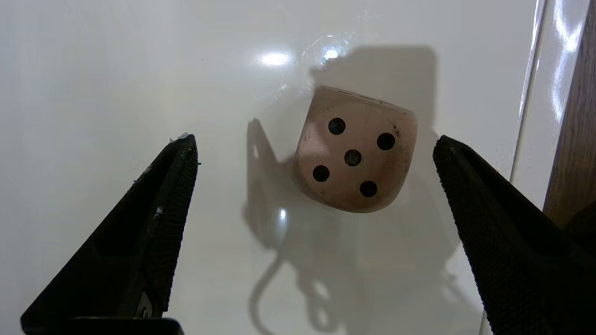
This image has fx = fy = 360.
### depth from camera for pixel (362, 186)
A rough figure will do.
6 inches

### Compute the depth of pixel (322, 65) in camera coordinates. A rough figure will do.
8 inches

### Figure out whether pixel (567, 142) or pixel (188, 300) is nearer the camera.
pixel (188, 300)

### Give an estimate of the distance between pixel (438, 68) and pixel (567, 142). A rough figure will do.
21 inches

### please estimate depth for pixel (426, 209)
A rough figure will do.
8 inches

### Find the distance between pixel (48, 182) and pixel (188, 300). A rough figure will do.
5 inches

